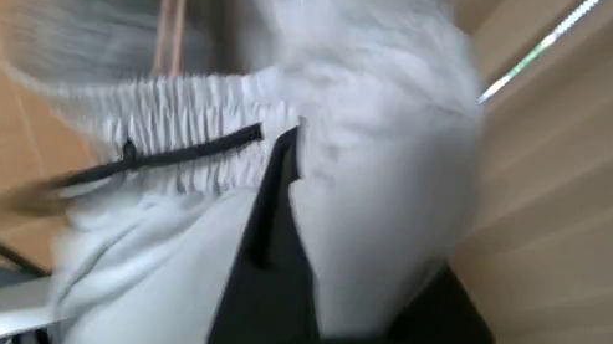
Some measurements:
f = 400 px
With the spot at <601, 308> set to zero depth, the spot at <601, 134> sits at -13 cm.
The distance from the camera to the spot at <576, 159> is 64 cm.
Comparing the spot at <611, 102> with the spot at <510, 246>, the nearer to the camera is the spot at <611, 102>.
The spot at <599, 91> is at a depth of 57 cm.
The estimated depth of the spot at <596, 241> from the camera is 67 cm.
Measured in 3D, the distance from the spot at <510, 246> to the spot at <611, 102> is 35 cm.
